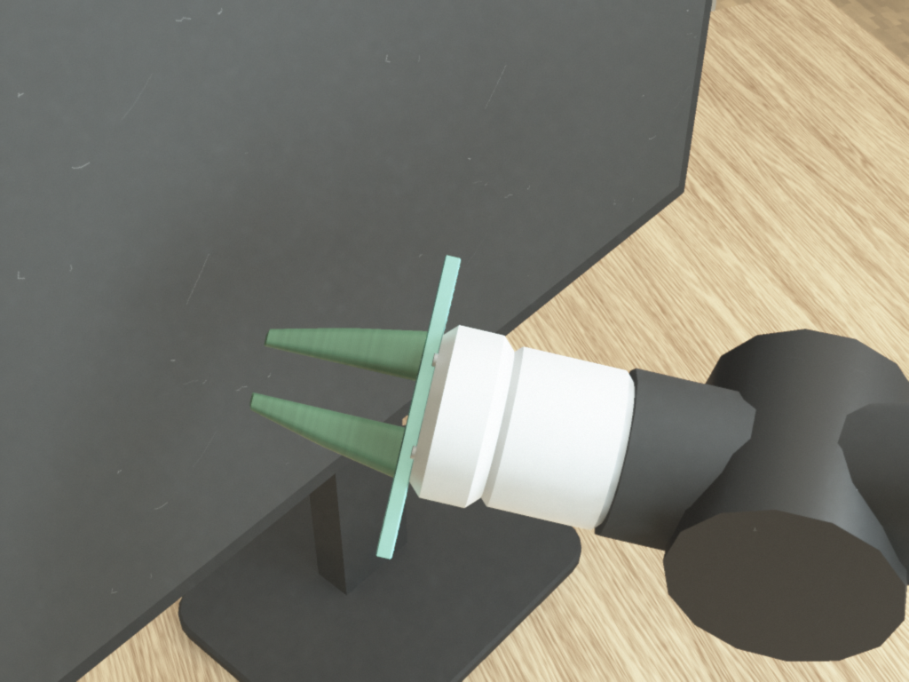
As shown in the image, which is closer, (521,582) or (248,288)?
(248,288)

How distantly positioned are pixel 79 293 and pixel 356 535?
0.33 m

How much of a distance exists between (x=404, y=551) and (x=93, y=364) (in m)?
0.36

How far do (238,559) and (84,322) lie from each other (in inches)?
14.00

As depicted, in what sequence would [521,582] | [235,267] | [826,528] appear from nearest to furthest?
[826,528]
[235,267]
[521,582]

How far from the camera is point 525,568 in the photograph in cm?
85.3

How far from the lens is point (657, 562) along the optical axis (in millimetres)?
869

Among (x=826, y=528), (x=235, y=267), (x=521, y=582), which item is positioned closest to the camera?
(x=826, y=528)

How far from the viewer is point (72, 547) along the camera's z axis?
0.59 meters

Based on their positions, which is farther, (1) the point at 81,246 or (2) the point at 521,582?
(2) the point at 521,582

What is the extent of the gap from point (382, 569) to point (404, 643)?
56 millimetres

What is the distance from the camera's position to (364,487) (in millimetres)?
791

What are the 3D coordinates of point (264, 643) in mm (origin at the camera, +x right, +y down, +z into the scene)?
(-114, 182, 814)

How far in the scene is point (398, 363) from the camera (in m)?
0.50

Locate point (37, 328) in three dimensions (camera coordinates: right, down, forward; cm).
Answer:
(-15.9, -0.5, 51.6)

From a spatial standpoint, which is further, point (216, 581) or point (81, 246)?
point (216, 581)

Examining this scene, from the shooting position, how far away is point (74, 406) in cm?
55.2

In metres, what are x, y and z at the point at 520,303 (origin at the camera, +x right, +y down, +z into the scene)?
(0.040, -0.023, 0.810)

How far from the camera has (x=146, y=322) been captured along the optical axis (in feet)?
1.84

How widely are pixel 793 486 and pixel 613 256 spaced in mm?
641

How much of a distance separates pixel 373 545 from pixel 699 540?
391 mm

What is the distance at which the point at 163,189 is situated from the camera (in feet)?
1.75

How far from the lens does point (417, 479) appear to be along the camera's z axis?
490 millimetres
